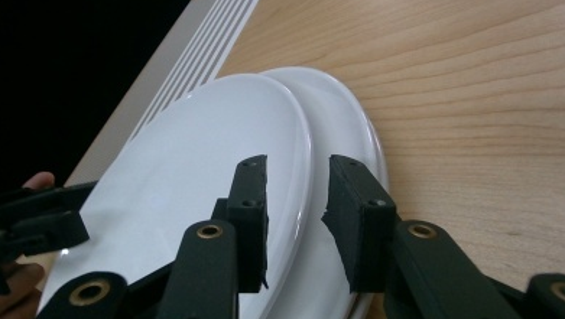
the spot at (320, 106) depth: 148 mm
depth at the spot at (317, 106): 151 mm
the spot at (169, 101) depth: 375 mm
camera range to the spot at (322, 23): 241 mm
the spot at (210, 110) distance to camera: 215 mm
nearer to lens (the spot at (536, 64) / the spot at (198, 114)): The spot at (536, 64)
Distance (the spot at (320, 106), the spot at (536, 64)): 83 mm
